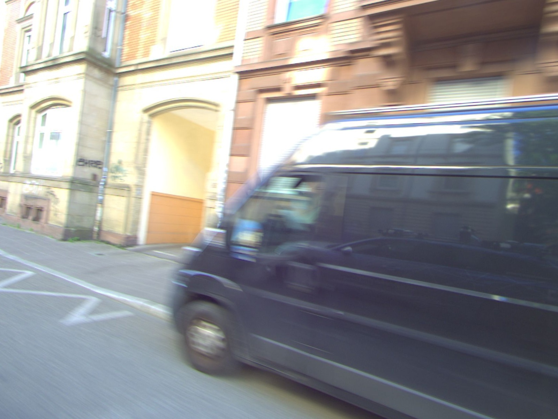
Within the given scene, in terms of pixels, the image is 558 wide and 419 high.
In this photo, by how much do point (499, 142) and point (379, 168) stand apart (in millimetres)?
720

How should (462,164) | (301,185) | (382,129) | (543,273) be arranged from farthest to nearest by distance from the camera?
(301,185)
(382,129)
(462,164)
(543,273)

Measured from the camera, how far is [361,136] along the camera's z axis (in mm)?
2567

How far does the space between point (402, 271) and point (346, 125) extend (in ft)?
3.65

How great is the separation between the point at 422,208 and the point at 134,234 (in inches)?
367

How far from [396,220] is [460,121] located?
72 centimetres

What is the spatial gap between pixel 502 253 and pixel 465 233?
0.22 metres

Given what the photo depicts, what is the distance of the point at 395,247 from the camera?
2.33 m

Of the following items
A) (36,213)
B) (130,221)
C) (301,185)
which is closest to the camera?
(301,185)

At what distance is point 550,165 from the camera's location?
1964mm

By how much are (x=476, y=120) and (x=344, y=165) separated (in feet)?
2.89

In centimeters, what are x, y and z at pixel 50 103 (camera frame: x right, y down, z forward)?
(-735, -328, 1098)

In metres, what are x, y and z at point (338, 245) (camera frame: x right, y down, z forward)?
(0.44, 0.26, 2.56)

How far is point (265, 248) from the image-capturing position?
274 centimetres

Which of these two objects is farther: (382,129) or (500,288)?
(382,129)

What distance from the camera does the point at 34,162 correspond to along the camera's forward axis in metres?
11.5

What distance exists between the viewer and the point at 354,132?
2590 millimetres

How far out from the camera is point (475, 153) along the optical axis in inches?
85.2

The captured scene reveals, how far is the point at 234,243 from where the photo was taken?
3.11m

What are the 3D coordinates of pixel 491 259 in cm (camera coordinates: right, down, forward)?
(125, 29, 203)

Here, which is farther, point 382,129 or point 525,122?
point 382,129

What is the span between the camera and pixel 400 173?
7.78ft
